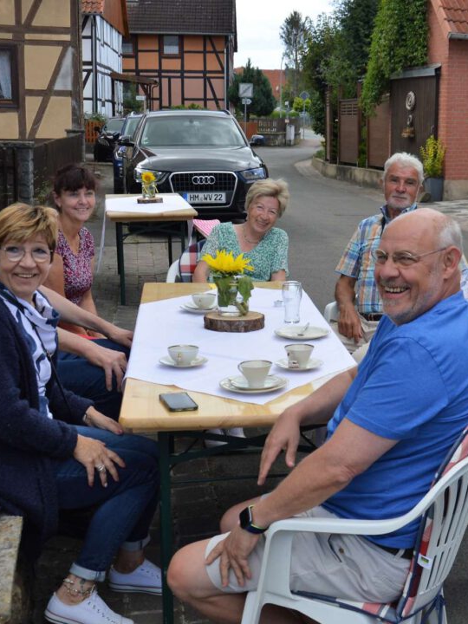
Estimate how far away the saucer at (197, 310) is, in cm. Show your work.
Edges: (182, 305), (216, 310)
Real size: about 16.5 cm
Size in pixels = sqrt((216 - 182)^2 + (310 - 305)^2) = 34 px
Focal length: about 930 px
Depth = focal length * real size / size in pixels = 930 * 16.5 / 34 = 451.3 cm
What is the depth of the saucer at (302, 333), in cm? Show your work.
Edges: (274, 333), (330, 330)
Real size: about 24.0 cm
Size in pixels = sqrt((330 - 274)^2 + (333 - 330)^2) = 56 px
Depth = focal length * real size / size in pixels = 930 * 24.0 / 56 = 398.6 cm
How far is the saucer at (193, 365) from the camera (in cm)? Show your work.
Edges: (158, 361), (207, 362)
Real size: about 18.1 cm
Size in pixels = sqrt((207 - 158)^2 + (362 - 361)^2) = 49 px
Depth = focal length * real size / size in pixels = 930 * 18.1 / 49 = 343.5 cm
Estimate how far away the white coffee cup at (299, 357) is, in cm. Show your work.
Edges: (285, 349), (313, 349)
Real size: about 10.4 cm
Size in pixels = 313 - 285 = 28 px
Depth = focal length * real size / size in pixels = 930 * 10.4 / 28 = 345.4 cm
